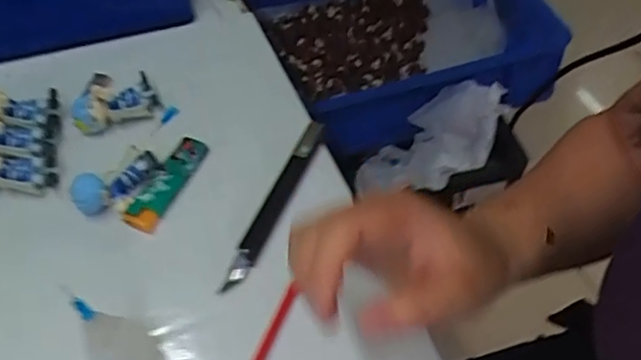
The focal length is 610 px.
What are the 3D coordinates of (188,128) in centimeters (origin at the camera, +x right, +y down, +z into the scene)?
(-16.0, -6.2, 73.8)

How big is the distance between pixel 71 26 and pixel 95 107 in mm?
107

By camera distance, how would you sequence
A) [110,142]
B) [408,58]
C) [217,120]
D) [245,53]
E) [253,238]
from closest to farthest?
1. [253,238]
2. [110,142]
3. [245,53]
4. [217,120]
5. [408,58]

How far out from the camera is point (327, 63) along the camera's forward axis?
1.105 meters

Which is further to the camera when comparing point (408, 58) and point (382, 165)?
point (408, 58)

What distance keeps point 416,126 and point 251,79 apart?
0.323 m

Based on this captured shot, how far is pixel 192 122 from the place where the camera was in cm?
73.0

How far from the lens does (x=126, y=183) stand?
0.424 m

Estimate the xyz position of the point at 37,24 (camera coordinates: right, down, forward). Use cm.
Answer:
(-23.2, -12.8, 49.8)

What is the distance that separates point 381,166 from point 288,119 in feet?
0.611

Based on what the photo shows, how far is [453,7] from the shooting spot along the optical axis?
1081 mm

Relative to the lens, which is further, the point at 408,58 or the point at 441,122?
the point at 408,58

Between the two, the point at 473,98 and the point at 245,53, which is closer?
the point at 245,53

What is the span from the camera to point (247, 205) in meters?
0.935

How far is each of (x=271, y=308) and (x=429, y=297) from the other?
0.488 feet

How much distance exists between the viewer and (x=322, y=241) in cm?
25.6

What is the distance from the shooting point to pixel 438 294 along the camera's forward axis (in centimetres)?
26.4

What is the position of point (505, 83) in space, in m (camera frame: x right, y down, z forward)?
(0.265, -0.138, 0.870)

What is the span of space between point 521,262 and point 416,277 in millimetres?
91

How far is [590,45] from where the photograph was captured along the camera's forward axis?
69.39 inches

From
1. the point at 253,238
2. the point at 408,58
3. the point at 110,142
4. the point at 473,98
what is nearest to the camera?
the point at 253,238

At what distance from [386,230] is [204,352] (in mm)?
162

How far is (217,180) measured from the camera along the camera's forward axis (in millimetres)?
865
